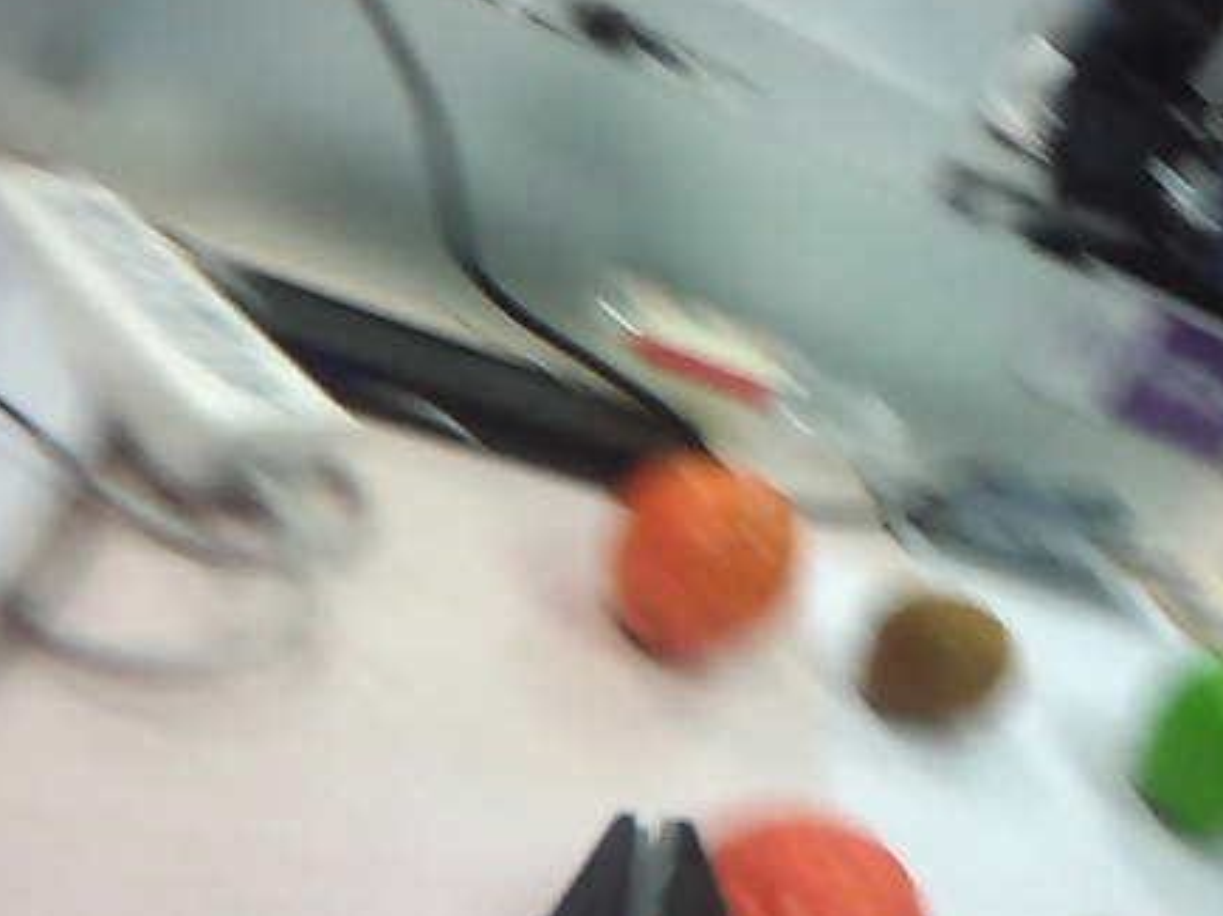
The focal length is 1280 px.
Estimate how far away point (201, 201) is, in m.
0.639
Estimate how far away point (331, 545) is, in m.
0.457
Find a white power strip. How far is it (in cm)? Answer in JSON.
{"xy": [209, 407], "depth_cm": 42.0}
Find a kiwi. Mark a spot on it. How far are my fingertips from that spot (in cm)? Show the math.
Where the fingertips would meet: at (651, 840), depth ~ 9.5 cm
Kiwi: at (936, 660), depth ~ 51.2 cm
Ahead = object depth - fingertip depth = 51.2 - 9.5 = 41.7 cm
Right of the fingertips ~ 7.3 cm
Down from the fingertips ~ 9.6 cm
Total distance = sqrt(ahead**2 + right**2 + down**2) = sqrt(41.7**2 + 7.3**2 + 9.6**2) = 43.4 cm
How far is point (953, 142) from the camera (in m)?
0.850
